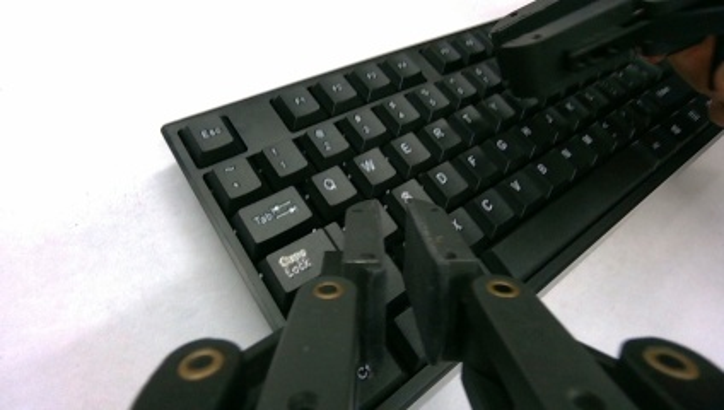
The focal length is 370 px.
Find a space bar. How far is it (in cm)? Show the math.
Position in the image: (516, 257)
Edge pixels: (559, 198), (582, 229)
Size in pixels = √((582 - 559)² + (229 - 198)²) = 39 px
Physical size ≈ 1.6 cm
Depth = focal length × physical size / size in pixels = 370 × 1.6 / 39 = 15.2 cm
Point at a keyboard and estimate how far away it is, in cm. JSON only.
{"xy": [405, 127], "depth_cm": 15.9}
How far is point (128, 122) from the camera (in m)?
0.157
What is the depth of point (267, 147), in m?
0.139
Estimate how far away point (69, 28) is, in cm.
17.7
